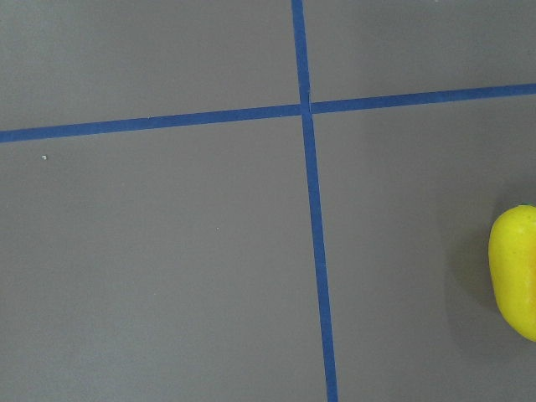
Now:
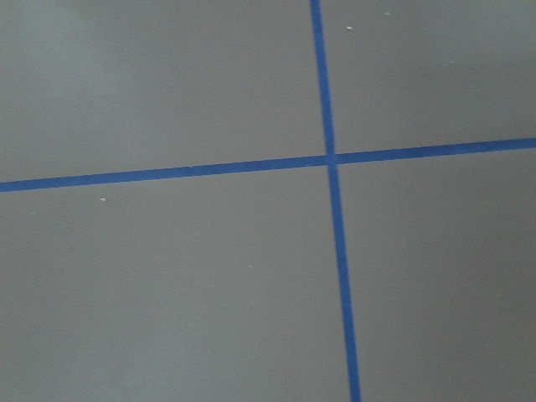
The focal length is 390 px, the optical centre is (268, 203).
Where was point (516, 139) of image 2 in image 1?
[457, 89]
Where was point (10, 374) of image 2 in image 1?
out of view
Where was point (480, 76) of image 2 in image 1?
[422, 21]
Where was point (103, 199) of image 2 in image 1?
[1, 165]
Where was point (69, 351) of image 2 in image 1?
out of view
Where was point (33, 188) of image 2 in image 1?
out of view
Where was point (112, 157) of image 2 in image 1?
[8, 113]
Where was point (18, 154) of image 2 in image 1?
out of view
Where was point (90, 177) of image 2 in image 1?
out of view
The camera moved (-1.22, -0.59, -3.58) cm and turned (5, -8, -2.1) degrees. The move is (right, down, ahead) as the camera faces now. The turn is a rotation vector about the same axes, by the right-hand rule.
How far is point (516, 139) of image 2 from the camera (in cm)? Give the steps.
In image 1: (457, 89)
Lens distortion: small
With the camera's turn undone = (457, 89) rotated by (-5, 8, 2.1) degrees = (528, 126)
Shift in y = 126 - 139 = -13 px
Pixels from centre = 126 - 203 = -77 px
Depth = (focal length * move down - pixels from centre * move ahead) / shift = (390 * (-0.59) - (-77) * (-3.58)) / (-13) = (-230.1 - 275.66) / (-13) = -505.76 / (-13) = 38.9 cm
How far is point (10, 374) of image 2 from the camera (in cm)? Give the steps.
In image 1: out of view, so can't triangulate
Depth: about 42.2 cm
